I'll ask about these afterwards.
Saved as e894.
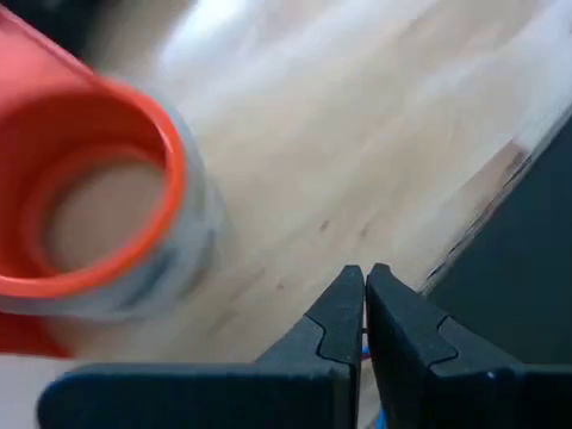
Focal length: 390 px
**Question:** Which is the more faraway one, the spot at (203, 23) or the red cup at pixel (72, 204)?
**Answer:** the spot at (203, 23)

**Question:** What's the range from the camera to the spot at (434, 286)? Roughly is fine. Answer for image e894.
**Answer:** ~17 cm

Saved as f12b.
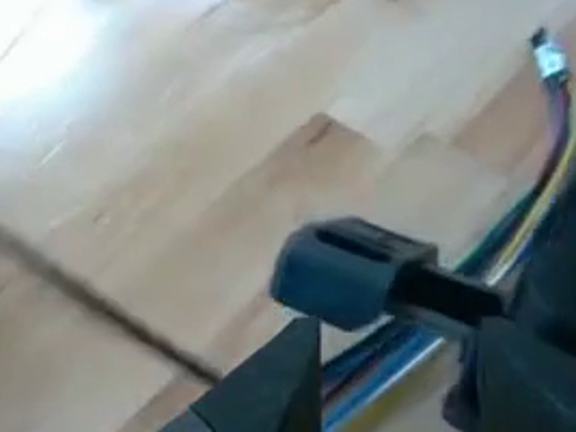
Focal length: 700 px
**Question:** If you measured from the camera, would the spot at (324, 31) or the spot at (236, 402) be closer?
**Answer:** the spot at (236, 402)

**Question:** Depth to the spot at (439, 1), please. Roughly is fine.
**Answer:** ~38 cm

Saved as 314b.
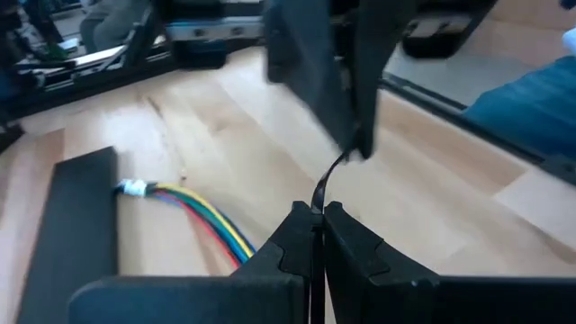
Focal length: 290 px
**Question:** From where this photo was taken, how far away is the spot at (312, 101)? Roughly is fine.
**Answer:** ~14 cm

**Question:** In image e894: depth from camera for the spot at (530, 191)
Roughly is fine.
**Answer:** ~18 cm

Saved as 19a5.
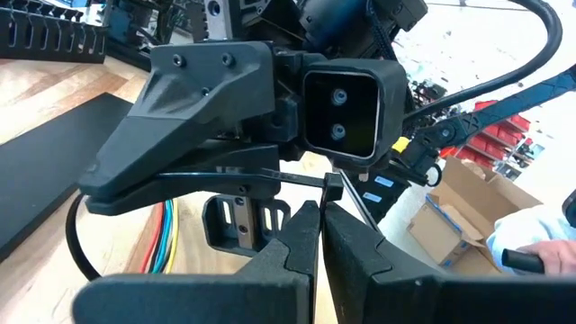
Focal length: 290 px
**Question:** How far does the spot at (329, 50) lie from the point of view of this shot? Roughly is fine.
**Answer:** ~20 cm

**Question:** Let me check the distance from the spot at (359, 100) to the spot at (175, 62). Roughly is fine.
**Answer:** ~9 cm

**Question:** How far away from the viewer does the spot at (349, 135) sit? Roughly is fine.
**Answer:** ~15 cm

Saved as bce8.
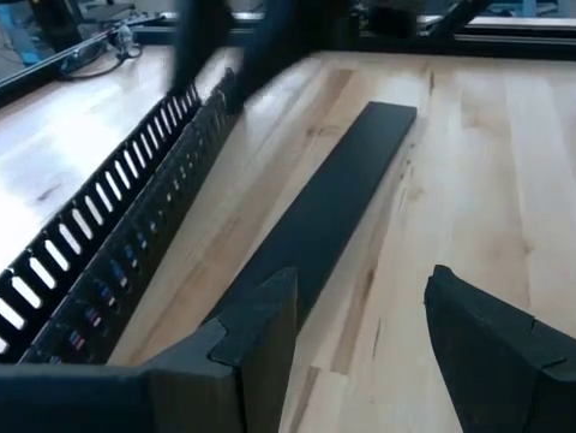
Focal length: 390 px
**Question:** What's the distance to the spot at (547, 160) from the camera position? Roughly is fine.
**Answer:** ~31 cm

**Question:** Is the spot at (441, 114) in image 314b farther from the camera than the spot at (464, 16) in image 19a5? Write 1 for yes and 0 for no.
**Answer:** 0

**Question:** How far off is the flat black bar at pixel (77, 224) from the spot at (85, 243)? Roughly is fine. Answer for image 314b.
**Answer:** ~2 cm

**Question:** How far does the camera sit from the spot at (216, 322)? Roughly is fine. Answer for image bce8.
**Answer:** ~7 cm

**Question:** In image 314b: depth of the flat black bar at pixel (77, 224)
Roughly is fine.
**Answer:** ~20 cm

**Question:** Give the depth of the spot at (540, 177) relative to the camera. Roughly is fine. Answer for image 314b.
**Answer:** ~21 cm

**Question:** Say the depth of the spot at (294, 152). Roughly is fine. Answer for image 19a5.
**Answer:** ~17 cm

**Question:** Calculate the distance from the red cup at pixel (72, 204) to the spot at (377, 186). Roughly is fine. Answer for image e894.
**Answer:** ~15 cm

